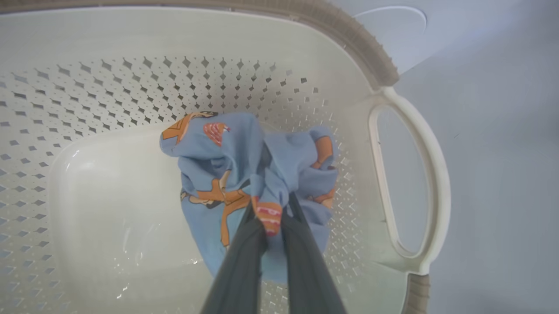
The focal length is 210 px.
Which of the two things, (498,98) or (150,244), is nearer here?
(150,244)

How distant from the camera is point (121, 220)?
0.700 ft

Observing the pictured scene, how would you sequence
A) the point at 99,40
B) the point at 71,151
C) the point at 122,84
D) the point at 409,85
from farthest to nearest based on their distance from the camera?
the point at 409,85, the point at 71,151, the point at 122,84, the point at 99,40

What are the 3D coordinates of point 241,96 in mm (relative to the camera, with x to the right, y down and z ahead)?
(-33, -49, 181)

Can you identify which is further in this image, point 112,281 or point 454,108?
point 454,108

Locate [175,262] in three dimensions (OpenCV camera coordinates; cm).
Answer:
(-10.7, 11.2, 21.4)

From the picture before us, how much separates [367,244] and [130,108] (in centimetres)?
21.0

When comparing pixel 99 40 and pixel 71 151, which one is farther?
pixel 71 151

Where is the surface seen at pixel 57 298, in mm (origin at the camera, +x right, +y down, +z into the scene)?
(-192, 125, 169)

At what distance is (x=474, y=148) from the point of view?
0.309 metres

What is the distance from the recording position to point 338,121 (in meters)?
0.157

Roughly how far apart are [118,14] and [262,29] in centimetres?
7.5

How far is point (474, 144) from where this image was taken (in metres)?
0.311

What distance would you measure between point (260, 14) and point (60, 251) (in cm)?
26.3

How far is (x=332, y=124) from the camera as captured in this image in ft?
0.537

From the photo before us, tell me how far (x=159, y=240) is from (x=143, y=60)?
0.176m

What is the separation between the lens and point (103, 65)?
0.401 ft

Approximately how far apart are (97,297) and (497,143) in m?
0.551

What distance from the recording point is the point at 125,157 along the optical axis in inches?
8.53

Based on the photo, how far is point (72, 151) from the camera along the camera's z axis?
7.33 inches

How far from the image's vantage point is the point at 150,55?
12.7cm

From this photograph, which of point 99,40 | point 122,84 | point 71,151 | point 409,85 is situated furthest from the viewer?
point 409,85

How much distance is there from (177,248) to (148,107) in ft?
0.472
